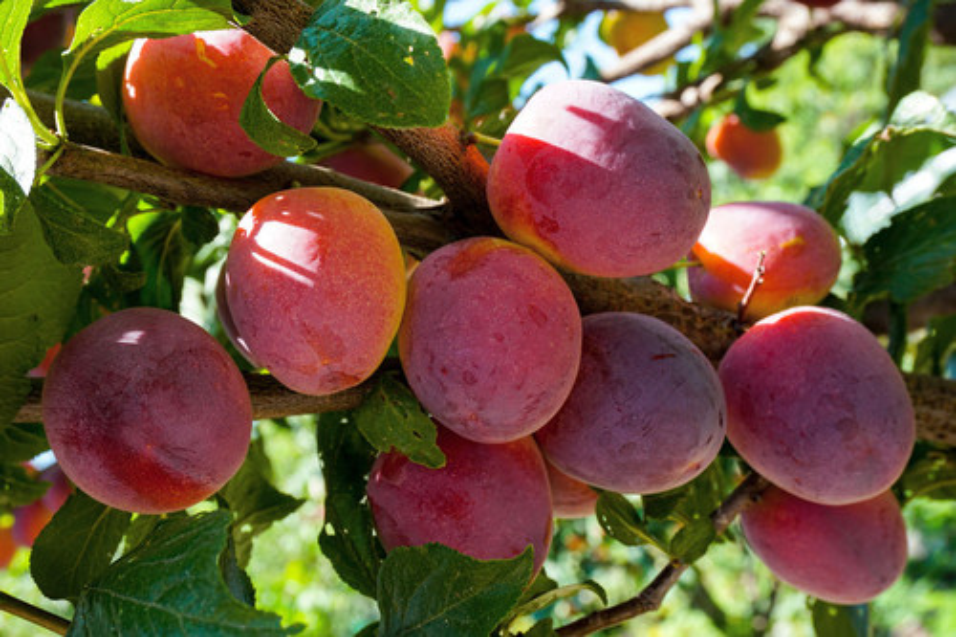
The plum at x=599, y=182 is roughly 4.8 cm across.
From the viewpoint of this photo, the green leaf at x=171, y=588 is 29.9 cm away.
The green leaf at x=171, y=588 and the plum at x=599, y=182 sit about 14.9 cm from each other.
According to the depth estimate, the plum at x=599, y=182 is 34.7 cm from the camera.
